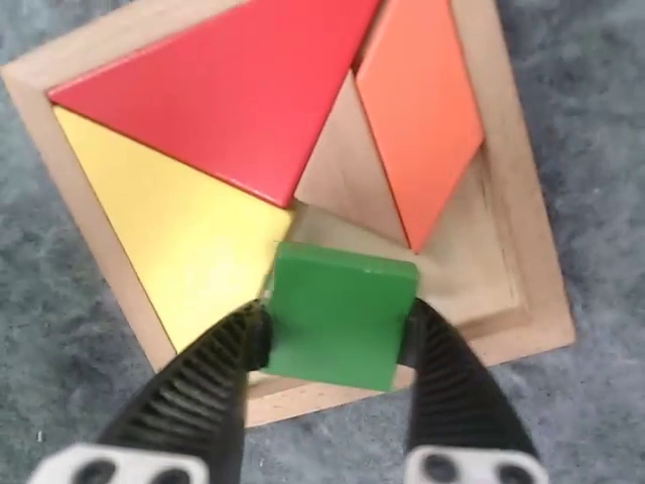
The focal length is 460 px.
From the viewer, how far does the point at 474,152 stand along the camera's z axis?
0.114m

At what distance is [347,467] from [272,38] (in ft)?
0.445

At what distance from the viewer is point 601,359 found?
0.442 feet

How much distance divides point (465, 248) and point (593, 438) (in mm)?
75

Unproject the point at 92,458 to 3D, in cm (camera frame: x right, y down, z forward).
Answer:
(-3.5, 3.5, 7.2)

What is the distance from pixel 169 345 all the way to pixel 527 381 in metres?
0.110

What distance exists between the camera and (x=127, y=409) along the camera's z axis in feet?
0.275

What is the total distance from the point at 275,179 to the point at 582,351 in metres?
0.102

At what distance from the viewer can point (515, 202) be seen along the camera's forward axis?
117 millimetres

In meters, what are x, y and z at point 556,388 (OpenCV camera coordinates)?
(0.072, 0.046, 0.139)

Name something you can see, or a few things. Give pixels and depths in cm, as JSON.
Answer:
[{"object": "wooden tray", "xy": [524, 252], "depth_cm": 12.2}]

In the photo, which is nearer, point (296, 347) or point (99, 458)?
point (99, 458)

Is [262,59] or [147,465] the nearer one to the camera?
[147,465]

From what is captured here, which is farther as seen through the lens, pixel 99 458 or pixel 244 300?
pixel 244 300

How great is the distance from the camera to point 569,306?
131 mm

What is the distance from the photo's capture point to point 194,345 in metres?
0.101

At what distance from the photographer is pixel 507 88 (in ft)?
0.358

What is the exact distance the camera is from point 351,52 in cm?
11.0
